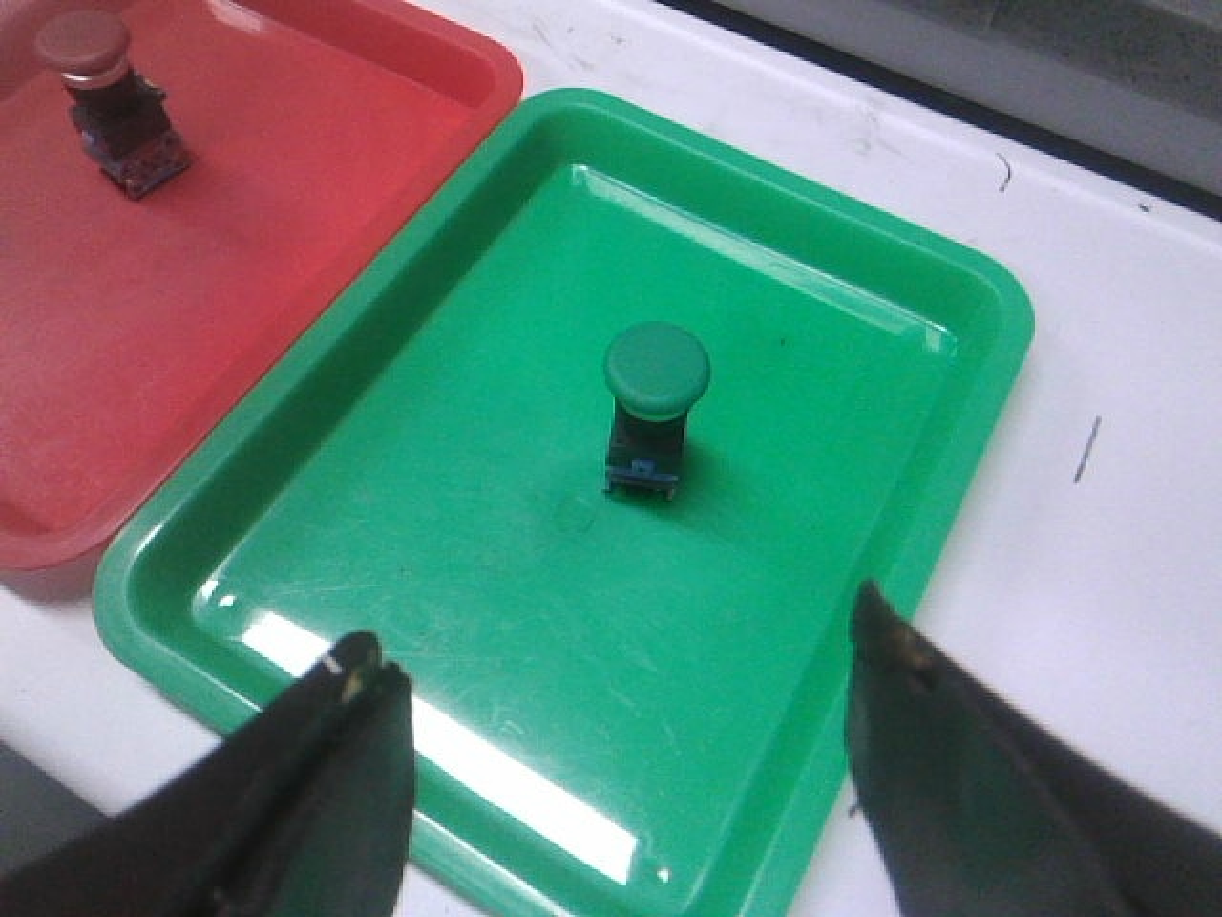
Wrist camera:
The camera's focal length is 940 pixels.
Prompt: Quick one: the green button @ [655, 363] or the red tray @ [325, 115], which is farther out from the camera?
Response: The red tray is farther.

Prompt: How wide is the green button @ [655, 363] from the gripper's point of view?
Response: About 3.7 cm.

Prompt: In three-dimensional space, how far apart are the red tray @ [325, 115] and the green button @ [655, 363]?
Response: They're about 26.5 cm apart.

